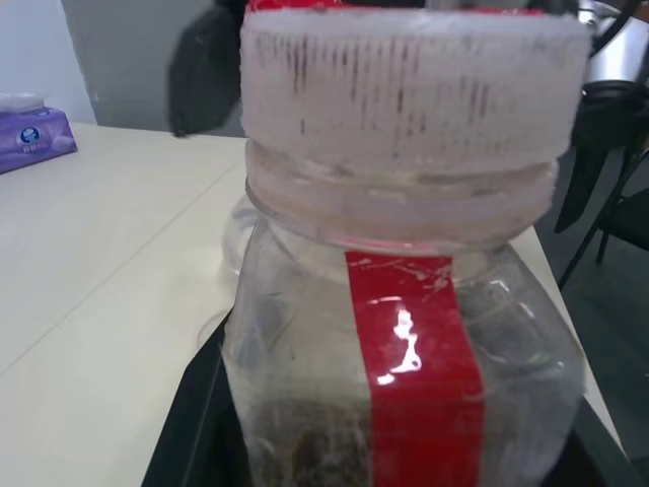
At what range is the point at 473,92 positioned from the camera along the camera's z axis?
0.211 feet

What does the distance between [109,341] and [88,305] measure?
5.4cm

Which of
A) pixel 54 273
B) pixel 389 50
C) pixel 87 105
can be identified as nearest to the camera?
pixel 389 50

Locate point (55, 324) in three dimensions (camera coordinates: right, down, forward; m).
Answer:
(-0.217, 0.066, 0.317)

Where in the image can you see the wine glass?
[236,220]

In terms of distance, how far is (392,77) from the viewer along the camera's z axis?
2.40 inches

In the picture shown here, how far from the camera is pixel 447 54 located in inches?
2.38

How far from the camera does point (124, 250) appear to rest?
408 millimetres

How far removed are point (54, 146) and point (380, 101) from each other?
0.738 m

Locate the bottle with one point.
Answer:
[406, 336]

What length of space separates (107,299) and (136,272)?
0.040 meters

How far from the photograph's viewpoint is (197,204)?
0.493 metres

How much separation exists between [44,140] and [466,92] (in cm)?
73.9

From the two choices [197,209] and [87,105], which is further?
[87,105]

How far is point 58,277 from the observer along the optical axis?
1.213 feet

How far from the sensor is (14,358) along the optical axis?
0.287 m

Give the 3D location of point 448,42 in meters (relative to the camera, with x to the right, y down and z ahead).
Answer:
(0.018, -0.030, 0.060)

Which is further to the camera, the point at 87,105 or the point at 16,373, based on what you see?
the point at 87,105

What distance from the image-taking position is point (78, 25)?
773 millimetres
